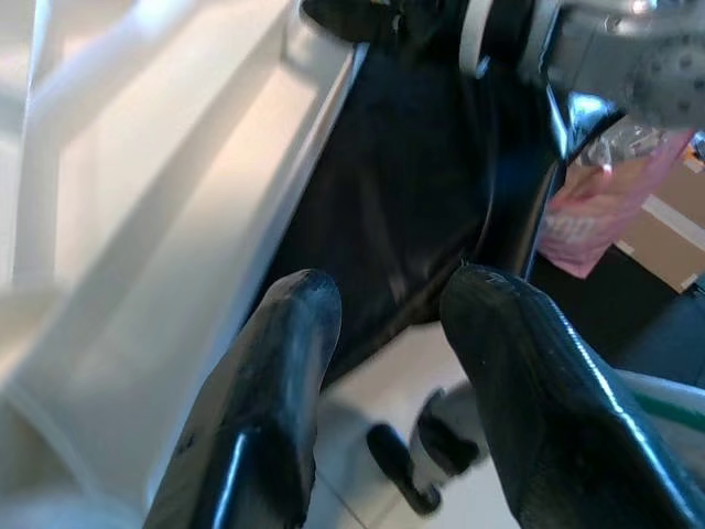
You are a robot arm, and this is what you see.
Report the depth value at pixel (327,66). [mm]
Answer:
299
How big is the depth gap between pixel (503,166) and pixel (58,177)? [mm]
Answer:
109
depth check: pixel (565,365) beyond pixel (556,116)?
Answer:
nope
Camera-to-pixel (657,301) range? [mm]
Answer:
918
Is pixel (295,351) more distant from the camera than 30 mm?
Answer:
yep
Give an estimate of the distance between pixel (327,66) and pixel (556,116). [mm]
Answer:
154
